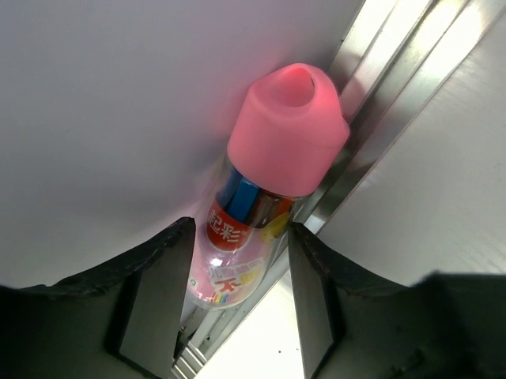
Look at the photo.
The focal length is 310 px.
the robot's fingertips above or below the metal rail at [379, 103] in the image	below
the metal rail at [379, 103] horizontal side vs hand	right
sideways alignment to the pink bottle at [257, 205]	right: 0.8 centimeters
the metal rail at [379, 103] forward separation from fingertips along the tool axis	1.4 centimeters
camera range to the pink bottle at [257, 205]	12.6 centimeters
